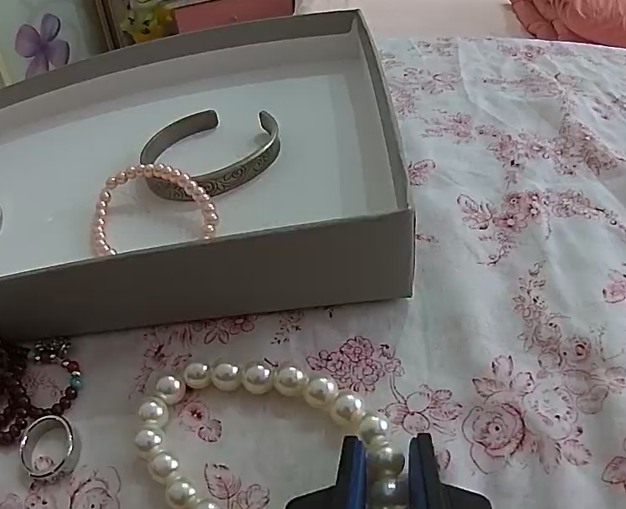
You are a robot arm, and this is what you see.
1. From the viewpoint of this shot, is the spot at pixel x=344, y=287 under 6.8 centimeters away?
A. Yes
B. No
B. No
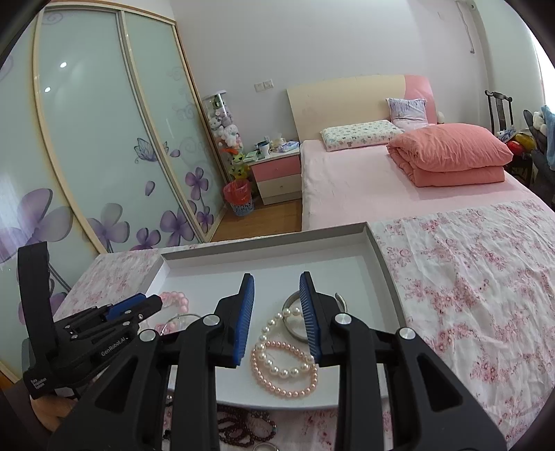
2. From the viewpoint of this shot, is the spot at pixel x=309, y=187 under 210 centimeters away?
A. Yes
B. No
A. Yes
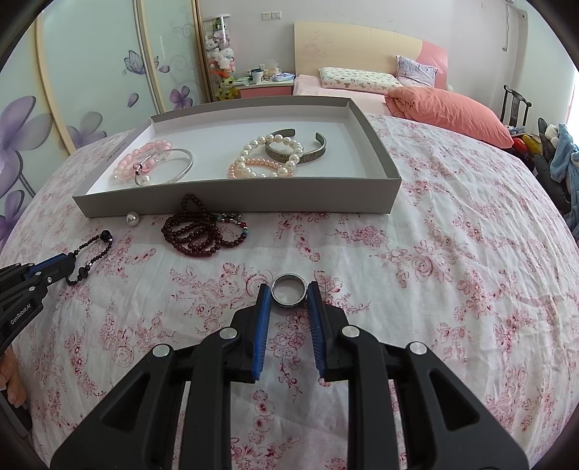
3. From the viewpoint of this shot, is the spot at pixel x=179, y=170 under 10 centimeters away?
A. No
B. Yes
A. No
